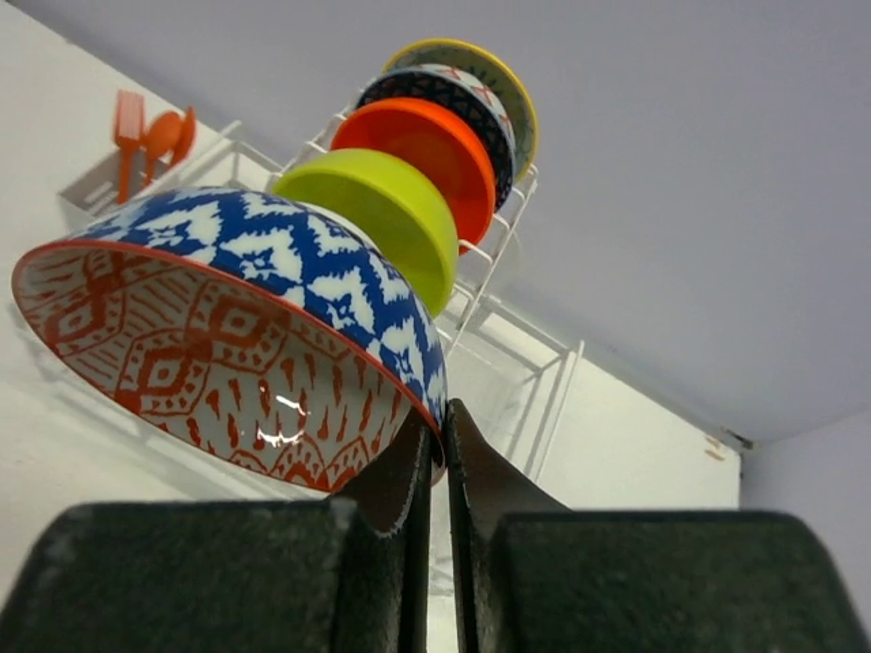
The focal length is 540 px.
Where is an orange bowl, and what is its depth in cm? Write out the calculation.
Pixel: (415, 129)
Endpoints: (361, 108), (494, 202)
Size in pixels = √((494 - 361)² + (202 - 108)²) = 163 px
Actual size ≈ 9.8 cm
Depth = focal length · actual size / size in pixels = 540 · 9.8 / 163 = 32.5 cm
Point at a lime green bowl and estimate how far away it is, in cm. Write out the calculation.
Pixel: (370, 187)
Endpoints: (316, 159), (456, 266)
Size in pixels = √((456 - 316)² + (266 - 159)²) = 176 px
Actual size ≈ 8.9 cm
Depth = focal length · actual size / size in pixels = 540 · 8.9 / 176 = 27.3 cm
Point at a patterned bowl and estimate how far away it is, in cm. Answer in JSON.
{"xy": [240, 320], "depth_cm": 18.2}
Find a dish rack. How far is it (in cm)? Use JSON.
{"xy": [509, 367], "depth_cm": 64.9}
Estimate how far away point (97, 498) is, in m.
0.43
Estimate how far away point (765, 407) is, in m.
0.71
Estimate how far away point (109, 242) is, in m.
0.10
